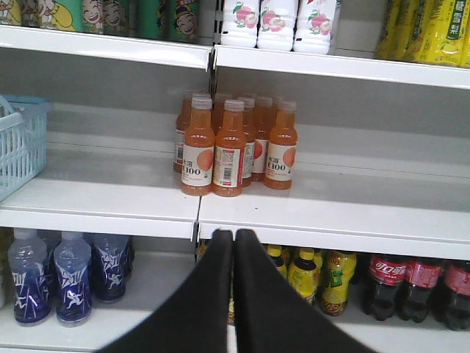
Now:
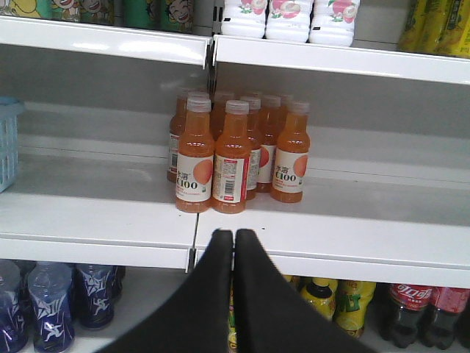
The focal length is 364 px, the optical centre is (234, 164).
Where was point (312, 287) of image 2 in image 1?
[299, 261]
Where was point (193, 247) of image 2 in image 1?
[197, 221]
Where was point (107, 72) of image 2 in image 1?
[121, 77]
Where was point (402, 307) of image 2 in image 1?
[380, 282]
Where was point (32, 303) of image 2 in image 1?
[57, 274]
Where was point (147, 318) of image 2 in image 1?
on the gripper
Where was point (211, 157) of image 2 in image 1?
[212, 147]
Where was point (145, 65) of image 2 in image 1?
[154, 70]
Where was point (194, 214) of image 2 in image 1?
[198, 197]
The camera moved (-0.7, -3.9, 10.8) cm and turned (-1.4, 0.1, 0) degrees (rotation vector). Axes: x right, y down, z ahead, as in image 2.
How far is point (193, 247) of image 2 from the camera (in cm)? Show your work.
Same point in image 1: (197, 221)
Lens distortion: small
Without the rotation = (197, 221) rotated by (1.4, -0.1, 0) degrees = (196, 212)
Shift in y = 212 - 247 = -35 px
Pixels from centre = 212 - 164 = 48 px
Depth = (focal length × move down - pixels from centre × move ahead) / shift = (364 × (-3.9) - 48 × 10.8) / (-35) = (-1419.6 - 518.4) / (-35) = -1938 / (-35) = 55.4 cm
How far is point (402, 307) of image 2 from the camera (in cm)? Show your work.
Same point in image 1: (380, 282)
Lens distortion: small
Without the rotation = (380, 282) rotated by (1.4, -0.1, 0) degrees = (378, 272)
Shift in y = 272 - 307 = -35 px
Pixels from centre = 272 - 164 = 108 px
Depth = (focal length × move down - pixels from centre × move ahead) / shift = (364 × (-3.9) - 108 × 10.8) / (-35) = (-1419.6 - 1166.4) / (-35) = -2586 / (-35) = 73.9 cm
